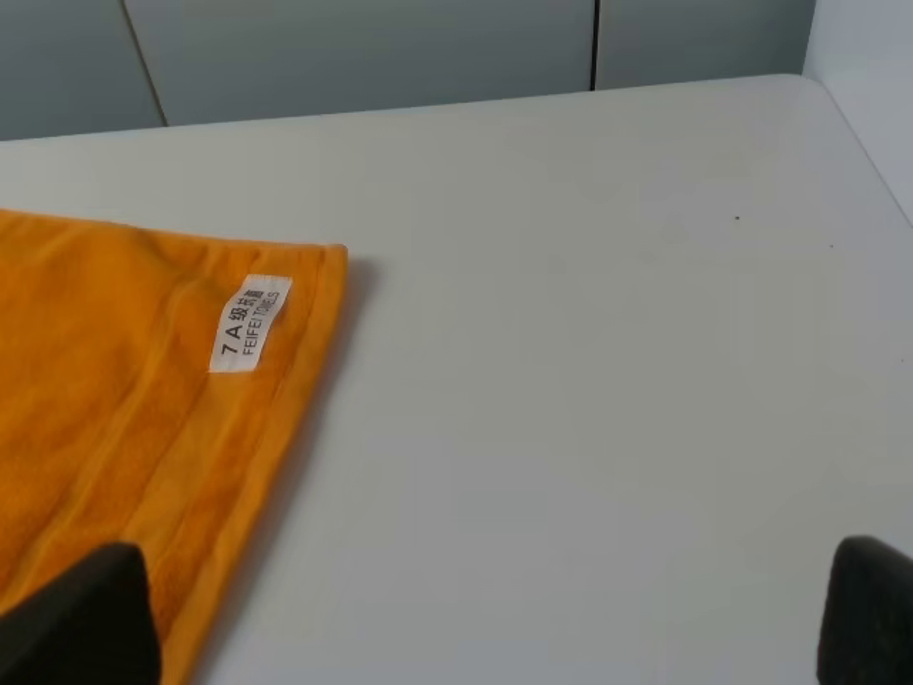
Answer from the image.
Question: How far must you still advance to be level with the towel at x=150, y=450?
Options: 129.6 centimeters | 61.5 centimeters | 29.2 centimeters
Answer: 29.2 centimeters

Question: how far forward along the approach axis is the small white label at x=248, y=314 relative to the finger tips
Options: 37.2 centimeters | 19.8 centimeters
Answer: 37.2 centimeters

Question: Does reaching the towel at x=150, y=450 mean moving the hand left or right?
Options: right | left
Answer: left

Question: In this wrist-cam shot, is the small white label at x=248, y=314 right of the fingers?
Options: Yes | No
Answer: No

